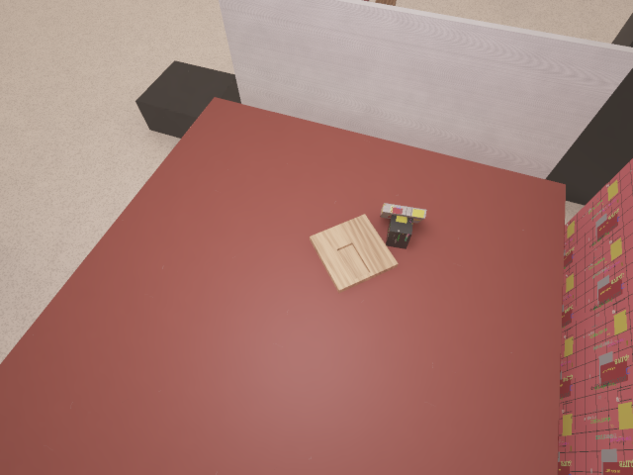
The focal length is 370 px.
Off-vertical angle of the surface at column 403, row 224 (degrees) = 90 degrees
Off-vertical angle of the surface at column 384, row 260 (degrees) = 90 degrees
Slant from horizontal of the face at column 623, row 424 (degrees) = 90 degrees
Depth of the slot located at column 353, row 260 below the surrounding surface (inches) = 0.3 in
